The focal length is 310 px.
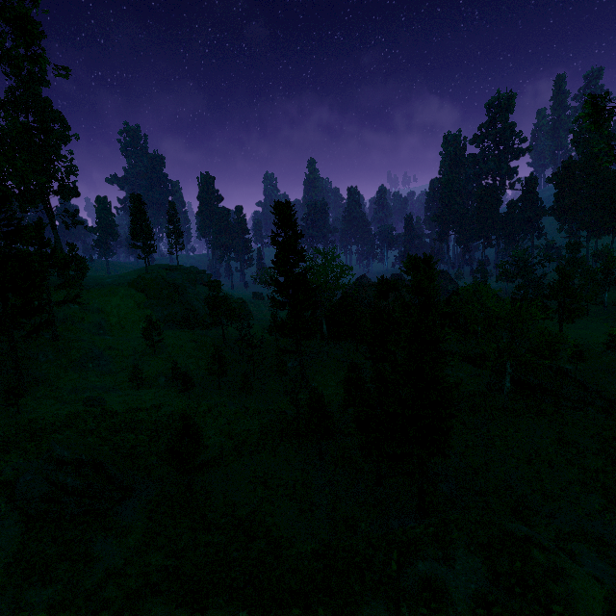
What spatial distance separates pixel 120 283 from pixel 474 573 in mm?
66748

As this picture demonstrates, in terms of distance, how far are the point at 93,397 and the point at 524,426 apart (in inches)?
1631

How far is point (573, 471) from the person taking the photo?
65.0ft

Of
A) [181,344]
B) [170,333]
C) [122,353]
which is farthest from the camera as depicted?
[170,333]

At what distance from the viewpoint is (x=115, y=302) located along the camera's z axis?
185 feet

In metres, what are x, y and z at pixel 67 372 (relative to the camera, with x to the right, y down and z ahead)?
(-30.04, 8.01, 38.53)

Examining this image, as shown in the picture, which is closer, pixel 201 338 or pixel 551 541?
pixel 551 541

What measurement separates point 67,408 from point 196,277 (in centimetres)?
4824

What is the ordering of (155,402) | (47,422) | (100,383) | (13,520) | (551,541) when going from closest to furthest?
(551,541), (13,520), (47,422), (155,402), (100,383)

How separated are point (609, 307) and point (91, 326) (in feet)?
326

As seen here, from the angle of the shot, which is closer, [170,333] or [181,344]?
[181,344]

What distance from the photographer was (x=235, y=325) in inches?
2613

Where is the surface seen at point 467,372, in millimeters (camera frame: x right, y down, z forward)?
(21156, 8501, 40906)

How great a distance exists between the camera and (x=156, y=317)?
57812 millimetres

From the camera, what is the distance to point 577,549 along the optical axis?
1360 centimetres

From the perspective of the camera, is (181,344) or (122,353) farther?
(181,344)

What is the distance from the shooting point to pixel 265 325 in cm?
6794

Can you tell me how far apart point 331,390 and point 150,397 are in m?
22.4

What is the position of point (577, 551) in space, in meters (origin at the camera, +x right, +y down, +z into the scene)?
(11.49, 10.38, 13.16)

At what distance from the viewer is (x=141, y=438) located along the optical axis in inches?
1101

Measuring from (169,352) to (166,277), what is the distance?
69.7ft

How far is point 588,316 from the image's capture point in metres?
60.7

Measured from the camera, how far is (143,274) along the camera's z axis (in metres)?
59.1
